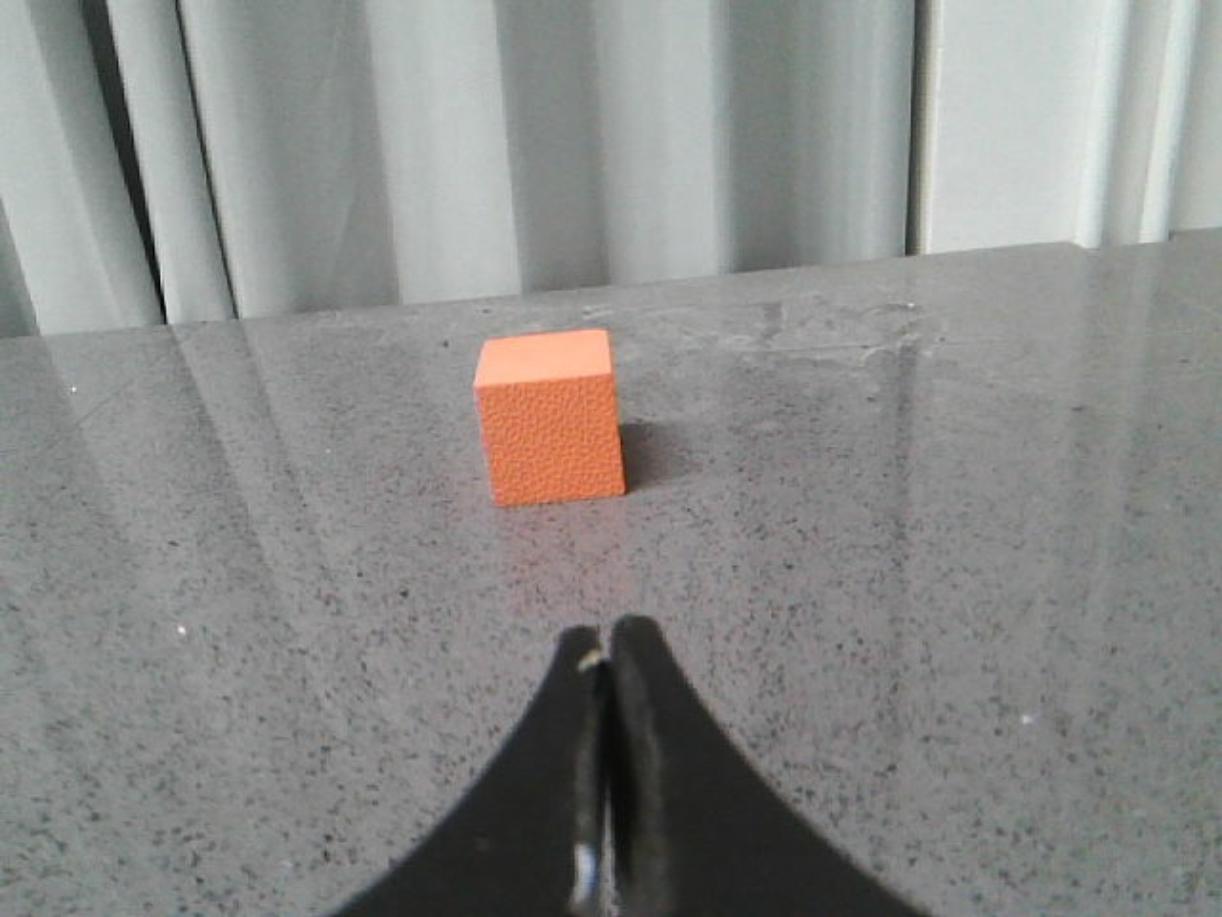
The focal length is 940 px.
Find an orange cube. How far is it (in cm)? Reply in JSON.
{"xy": [545, 386], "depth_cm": 39.6}
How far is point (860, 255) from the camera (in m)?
0.728
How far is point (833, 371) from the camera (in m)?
0.532
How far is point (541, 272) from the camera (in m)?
0.735
